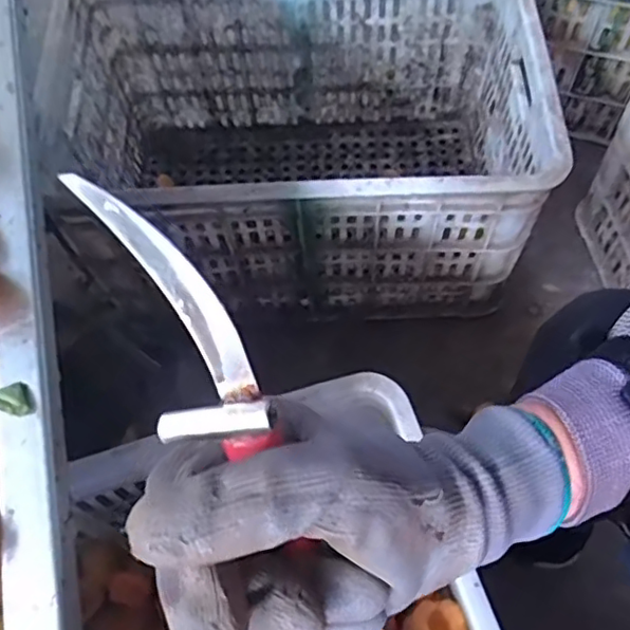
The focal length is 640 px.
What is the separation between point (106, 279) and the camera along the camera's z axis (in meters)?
0.754

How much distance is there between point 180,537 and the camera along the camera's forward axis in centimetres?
16.3

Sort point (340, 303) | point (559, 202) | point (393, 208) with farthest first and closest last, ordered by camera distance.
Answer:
1. point (559, 202)
2. point (340, 303)
3. point (393, 208)

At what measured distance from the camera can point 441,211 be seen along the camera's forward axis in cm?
64.8

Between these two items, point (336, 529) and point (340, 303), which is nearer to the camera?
point (336, 529)

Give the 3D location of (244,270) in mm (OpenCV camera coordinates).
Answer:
(-82, -52, 760)

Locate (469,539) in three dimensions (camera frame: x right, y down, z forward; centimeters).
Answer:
(5.1, 7.4, 20.2)

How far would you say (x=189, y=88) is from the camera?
36.63 inches

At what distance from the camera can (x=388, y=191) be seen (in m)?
0.616

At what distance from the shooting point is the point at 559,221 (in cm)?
90.5

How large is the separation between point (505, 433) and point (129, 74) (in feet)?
2.760

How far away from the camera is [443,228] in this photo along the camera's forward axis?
688mm

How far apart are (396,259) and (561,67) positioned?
40.7 centimetres

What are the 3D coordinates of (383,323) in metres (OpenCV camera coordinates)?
(0.091, 0.013, 0.837)

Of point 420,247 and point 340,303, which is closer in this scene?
point 420,247

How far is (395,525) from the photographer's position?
18.2 centimetres

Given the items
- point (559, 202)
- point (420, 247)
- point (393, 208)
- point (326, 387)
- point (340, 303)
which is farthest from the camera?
point (559, 202)

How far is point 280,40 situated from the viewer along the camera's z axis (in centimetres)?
86.3

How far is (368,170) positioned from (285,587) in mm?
833

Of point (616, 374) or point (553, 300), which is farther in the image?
point (553, 300)

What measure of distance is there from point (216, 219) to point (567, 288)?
489 millimetres

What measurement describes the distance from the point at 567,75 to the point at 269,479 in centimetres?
90.9

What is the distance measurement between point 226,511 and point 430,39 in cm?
83.3
